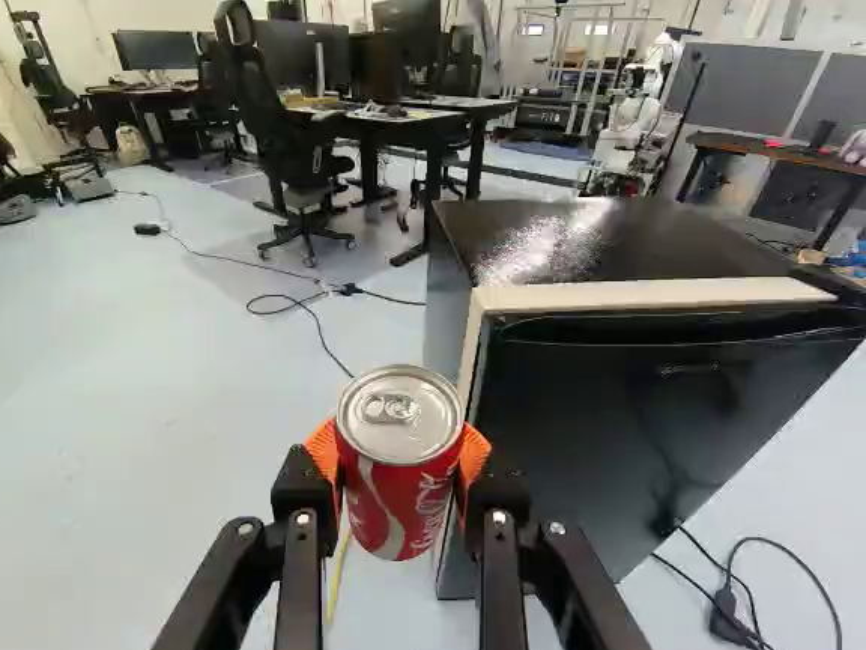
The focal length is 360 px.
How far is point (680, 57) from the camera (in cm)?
245.5
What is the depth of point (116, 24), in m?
3.91
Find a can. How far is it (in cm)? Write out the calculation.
Location: (400, 419)
Edge pixels: (340, 463), (456, 463)
Apparent size = 456 - 340 = 116 px
Actual size ~ 5.1 cm
Depth = focal length * actual size / apparent size = 360 * 5.1 / 116 = 15.8 cm
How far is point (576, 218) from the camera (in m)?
0.60
